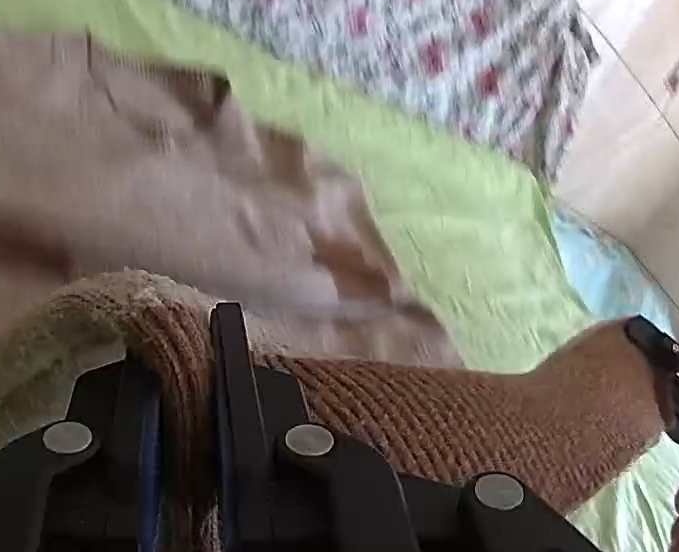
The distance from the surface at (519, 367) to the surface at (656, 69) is 120.1 cm.
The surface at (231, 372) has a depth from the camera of 9.8 cm.
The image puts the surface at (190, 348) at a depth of 10.4 cm.
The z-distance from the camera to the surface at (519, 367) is 64.2 cm.
